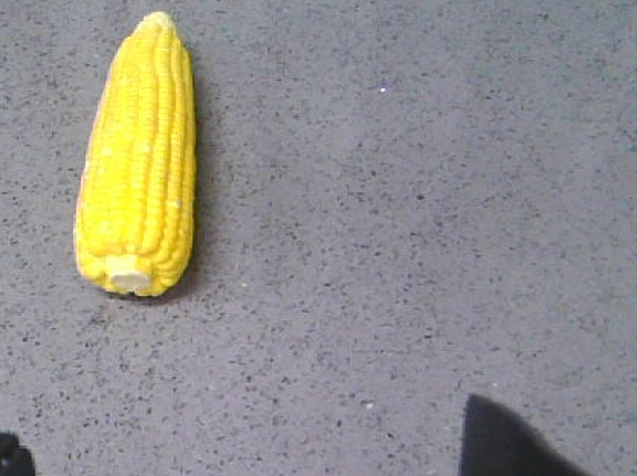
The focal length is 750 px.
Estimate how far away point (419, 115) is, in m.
0.411
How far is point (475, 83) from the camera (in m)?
0.426
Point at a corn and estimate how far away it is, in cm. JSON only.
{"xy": [138, 157], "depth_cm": 33.0}
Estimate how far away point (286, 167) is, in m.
0.387
